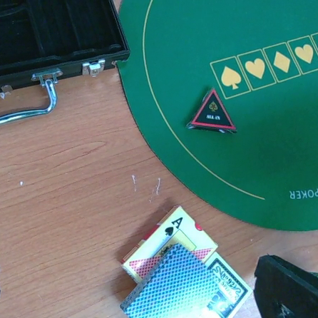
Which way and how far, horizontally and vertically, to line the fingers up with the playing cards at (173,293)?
Just 0.048 m to the right and 0.161 m down.
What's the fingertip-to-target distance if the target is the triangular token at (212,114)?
About 0.304 m.
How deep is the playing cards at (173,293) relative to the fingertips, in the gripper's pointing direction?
0.135 m forward.
